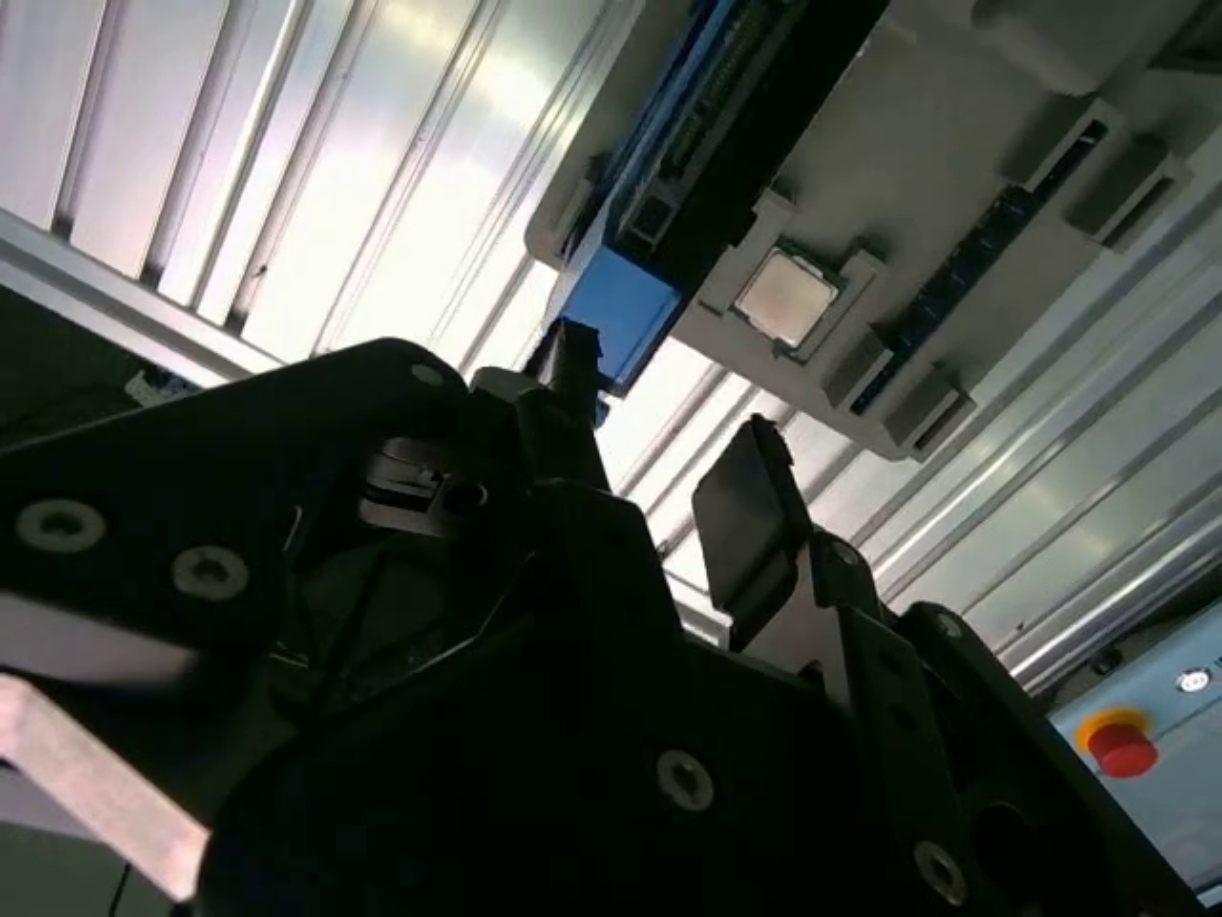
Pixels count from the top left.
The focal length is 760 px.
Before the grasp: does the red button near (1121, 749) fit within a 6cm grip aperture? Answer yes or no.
Yes.
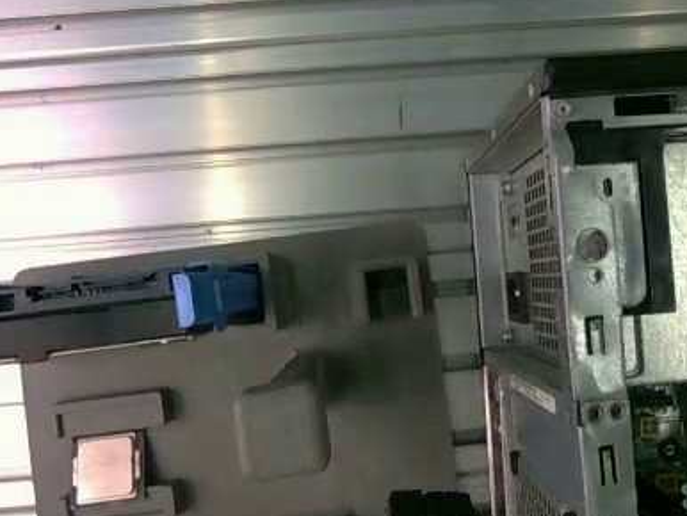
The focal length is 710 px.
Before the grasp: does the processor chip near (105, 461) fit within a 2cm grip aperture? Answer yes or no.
No.
